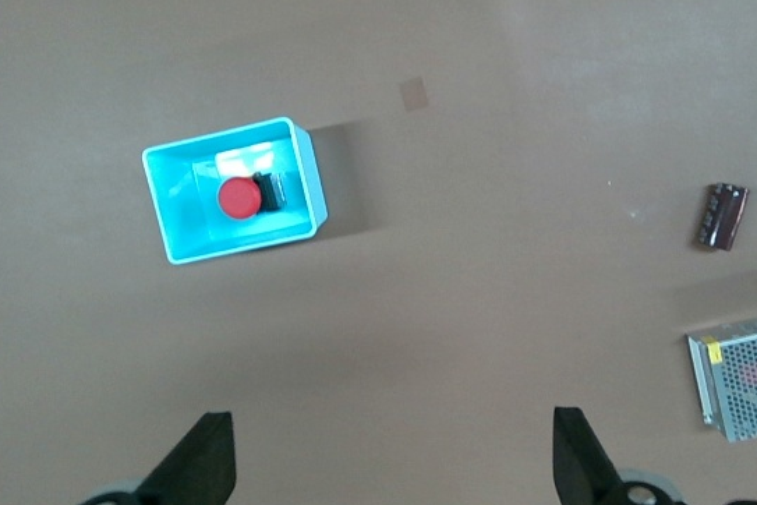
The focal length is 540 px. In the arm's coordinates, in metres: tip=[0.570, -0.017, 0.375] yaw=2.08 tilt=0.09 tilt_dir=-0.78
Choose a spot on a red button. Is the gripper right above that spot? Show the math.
Red button: pixel (239, 191)
Going straight down, the gripper lands at: (453, 237)
Error right in the picture: about -0.184 m
Error up in the picture: about 0.054 m
Picture right, in the arm's axes = (cos(yaw), sin(yaw)) = (cos(2.08), sin(2.08)) = (-0.487, 0.873)
Picture up, in the arm's axes = (-sin(yaw), cos(yaw)) = (-0.873, -0.487)
Move = error right * picture right + error up * picture up = -0.184 * (-0.487, 0.873) + 0.054 * (-0.873, -0.487) = (0.042, -0.187) m
Target = tip + move = (0.570, -0.017) + (0.042, -0.187) = (0.612, -0.204) m
Length of the move = sqrt(0.042^2 + (-0.187)^2) = 0.192 m
Lined up (within 0.02 m)? 0.192 >= 0.02, so no
